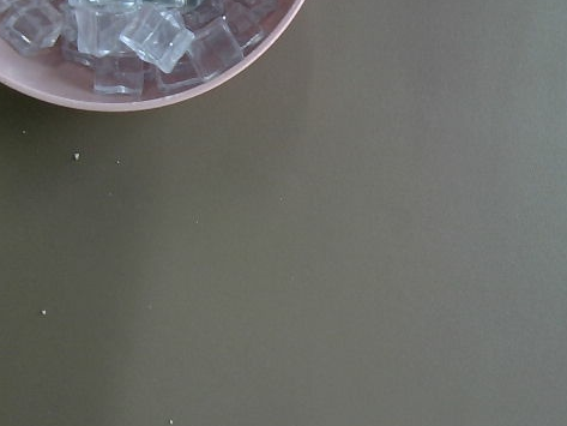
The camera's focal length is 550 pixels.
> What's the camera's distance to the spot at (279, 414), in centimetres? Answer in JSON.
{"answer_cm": 36.2}
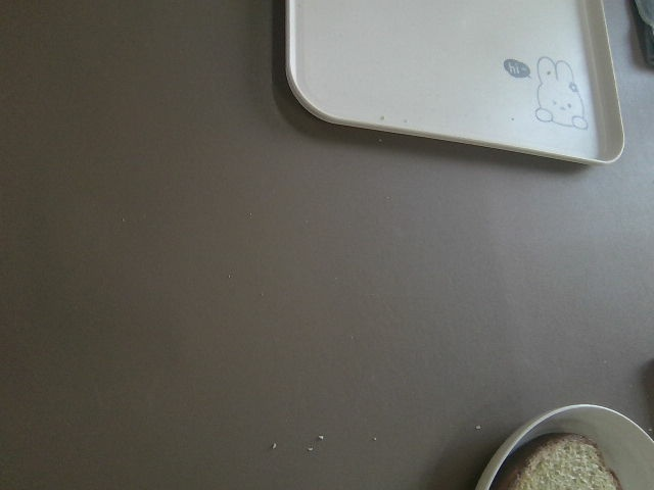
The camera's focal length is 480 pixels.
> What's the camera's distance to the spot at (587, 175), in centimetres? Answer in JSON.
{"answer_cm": 40.7}
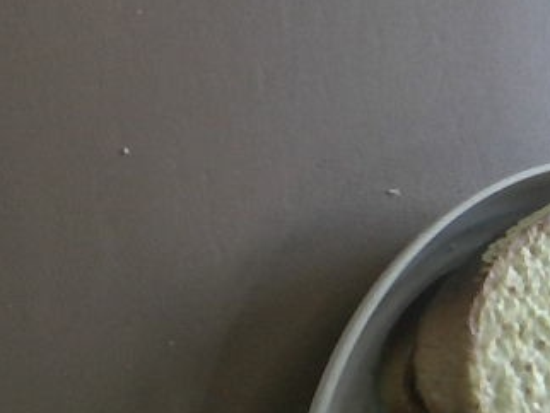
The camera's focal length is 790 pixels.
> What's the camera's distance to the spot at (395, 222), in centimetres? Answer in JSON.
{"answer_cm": 22.5}
